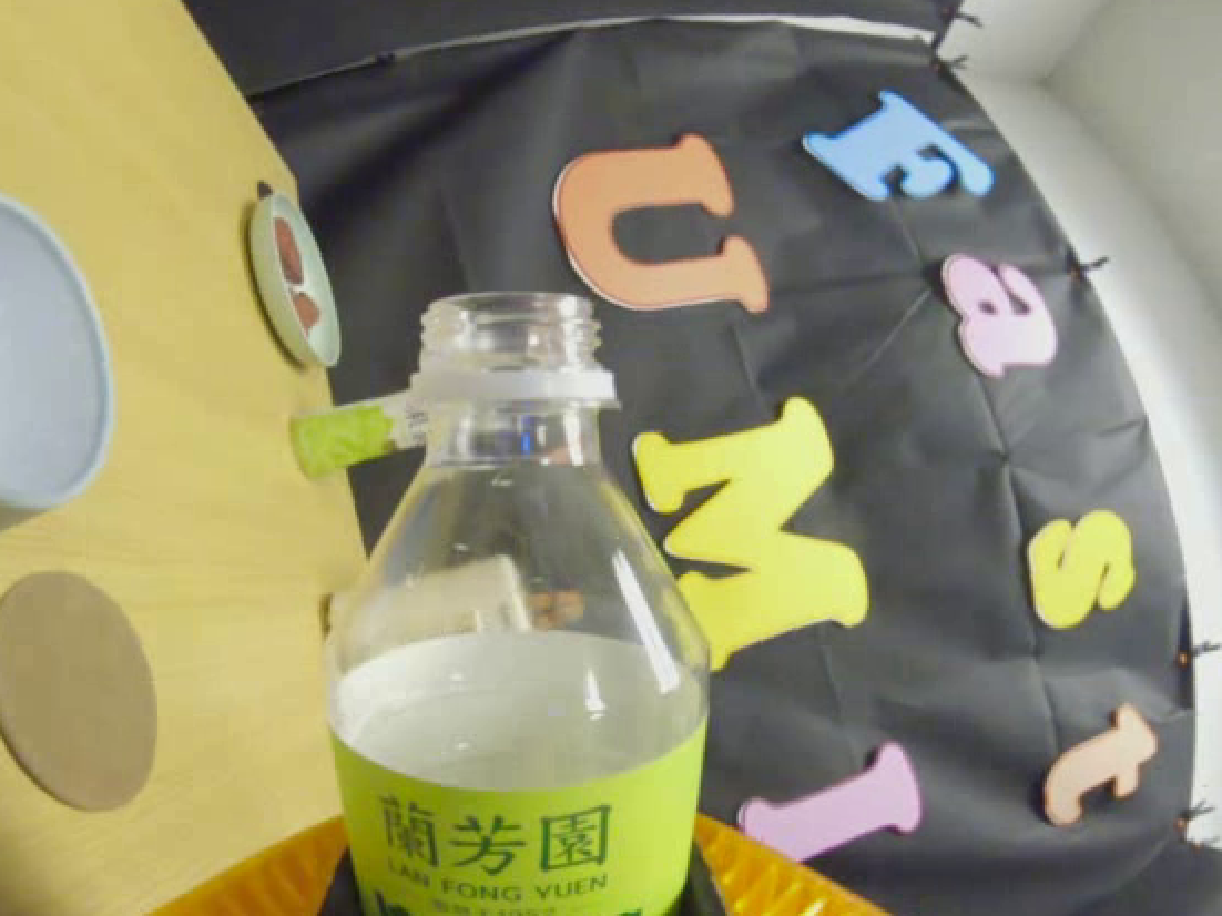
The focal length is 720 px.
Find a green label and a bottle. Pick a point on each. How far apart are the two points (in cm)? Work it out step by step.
Green label: at (517, 883), depth: about 9.2 cm
Bottle: at (517, 650), depth: about 9.6 cm
Offset across the image: about 4.0 cm
Depth offset = 9.6 - 9.2 = 0.4 cm
Distance = sqrt(offset across the image^2 + depth offset^2) = sqrt(4.0^2 + 0.4^2) = 4.0 cm
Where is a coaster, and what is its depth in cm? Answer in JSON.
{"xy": [74, 690], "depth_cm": 21.8}
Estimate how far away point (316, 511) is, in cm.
56.5
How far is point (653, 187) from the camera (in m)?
0.903
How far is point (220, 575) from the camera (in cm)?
36.4
